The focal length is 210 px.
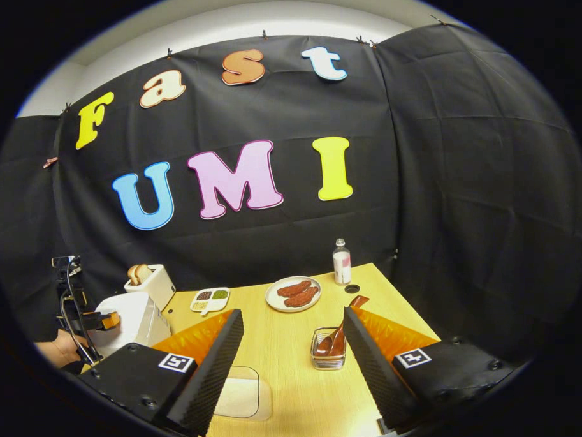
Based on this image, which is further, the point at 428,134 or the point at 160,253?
the point at 160,253

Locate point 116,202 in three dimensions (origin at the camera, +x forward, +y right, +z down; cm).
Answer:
(69.8, -82.6, -9.0)

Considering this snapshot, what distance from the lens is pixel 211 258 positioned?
2.719 feet

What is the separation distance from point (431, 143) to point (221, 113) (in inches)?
35.34

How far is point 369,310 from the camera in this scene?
0.511m

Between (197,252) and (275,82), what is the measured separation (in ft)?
3.028

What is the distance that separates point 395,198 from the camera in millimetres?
915

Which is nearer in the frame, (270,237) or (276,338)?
(276,338)

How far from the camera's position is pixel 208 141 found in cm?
71.9

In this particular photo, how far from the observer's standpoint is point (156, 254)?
0.783m

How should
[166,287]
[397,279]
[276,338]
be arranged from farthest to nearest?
[397,279]
[166,287]
[276,338]

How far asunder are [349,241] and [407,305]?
465 mm

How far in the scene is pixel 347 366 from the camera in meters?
0.332

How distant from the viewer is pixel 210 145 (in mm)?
725

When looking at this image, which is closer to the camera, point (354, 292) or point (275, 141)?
point (354, 292)

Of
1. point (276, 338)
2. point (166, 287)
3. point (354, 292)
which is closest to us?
point (276, 338)

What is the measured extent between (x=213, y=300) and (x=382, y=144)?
1.070 m

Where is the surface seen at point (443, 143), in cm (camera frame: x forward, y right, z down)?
(60.7, 62.8, -35.4)

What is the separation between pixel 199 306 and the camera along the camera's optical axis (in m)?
0.643

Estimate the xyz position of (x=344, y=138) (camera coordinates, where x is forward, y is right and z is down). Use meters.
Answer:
(0.820, 0.237, -0.403)

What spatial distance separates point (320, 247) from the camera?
2.914 ft

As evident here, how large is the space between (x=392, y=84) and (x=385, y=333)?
1209 mm

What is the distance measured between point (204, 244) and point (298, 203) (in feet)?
1.458
